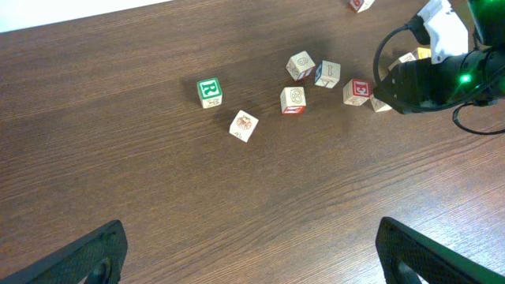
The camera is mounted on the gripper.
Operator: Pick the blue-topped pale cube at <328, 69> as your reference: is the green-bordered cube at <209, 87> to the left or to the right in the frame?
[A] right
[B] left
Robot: B
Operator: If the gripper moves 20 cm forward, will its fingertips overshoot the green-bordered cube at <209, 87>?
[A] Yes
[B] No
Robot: B
